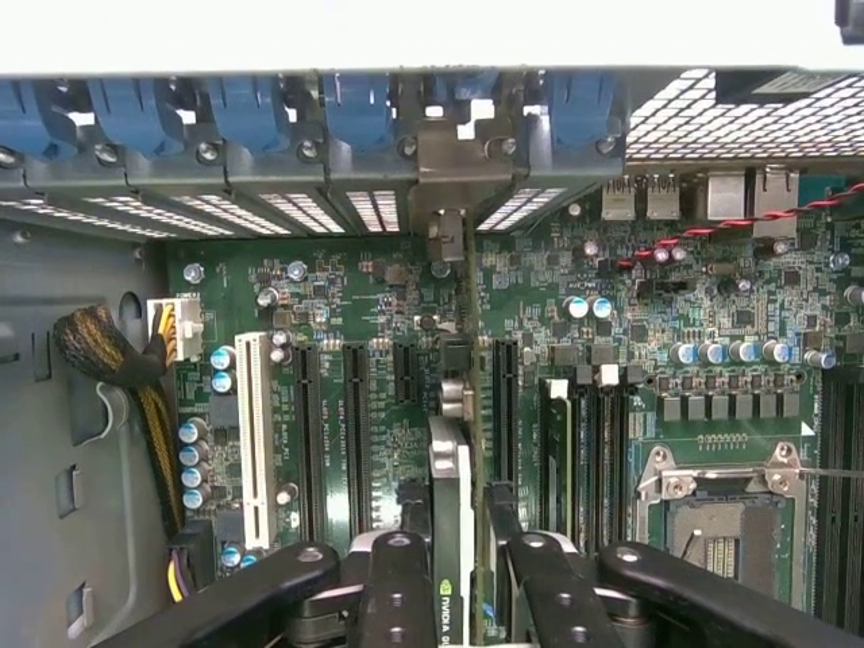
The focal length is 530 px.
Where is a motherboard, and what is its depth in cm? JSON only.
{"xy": [650, 361], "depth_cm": 22.5}
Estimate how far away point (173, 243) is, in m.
0.214
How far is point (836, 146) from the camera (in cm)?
17.3
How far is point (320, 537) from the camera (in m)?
0.223
